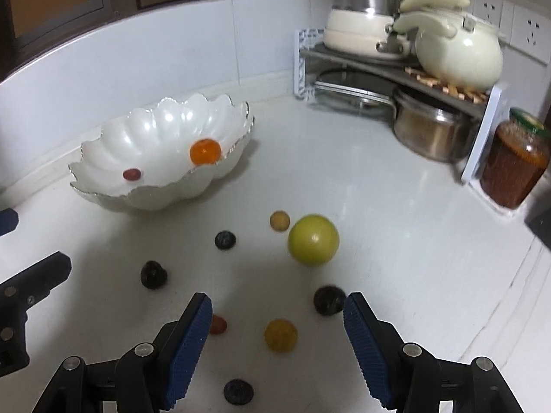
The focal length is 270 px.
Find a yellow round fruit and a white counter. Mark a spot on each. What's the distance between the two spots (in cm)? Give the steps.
Yellow round fruit: pixel (280, 334), depth: about 19.5 cm
White counter: pixel (382, 205), depth: about 31.8 cm
Difference in the image plane: about 17.0 cm
Depth difference = 31.8 - 19.5 = 12.3 cm
Total distance = sqrt(difference in the image plane^2 + depth difference^2) = sqrt(17.0^2 + 12.3^2) = 21.0 cm
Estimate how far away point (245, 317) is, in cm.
22.5
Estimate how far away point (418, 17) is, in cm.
24.4
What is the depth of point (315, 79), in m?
0.529
